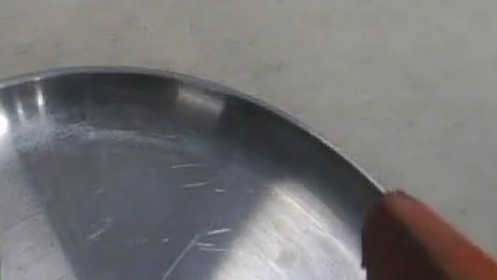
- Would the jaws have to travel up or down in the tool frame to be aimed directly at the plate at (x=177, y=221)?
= down
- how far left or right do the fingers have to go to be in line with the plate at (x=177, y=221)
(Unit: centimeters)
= 0.3 left
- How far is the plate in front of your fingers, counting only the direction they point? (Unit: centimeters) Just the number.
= 12.3
